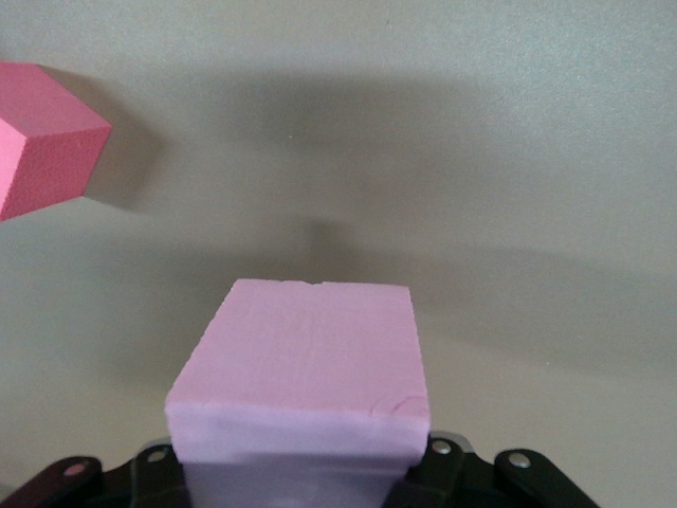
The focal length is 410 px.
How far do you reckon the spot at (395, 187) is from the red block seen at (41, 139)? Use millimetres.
about 192 millimetres
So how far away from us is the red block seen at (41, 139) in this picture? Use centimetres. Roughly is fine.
about 22 centimetres
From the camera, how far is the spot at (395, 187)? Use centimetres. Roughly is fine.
about 24 centimetres
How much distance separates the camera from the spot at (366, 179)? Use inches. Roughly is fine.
about 9 inches
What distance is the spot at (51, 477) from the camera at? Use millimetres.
about 100 millimetres
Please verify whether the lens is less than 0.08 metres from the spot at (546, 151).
nope
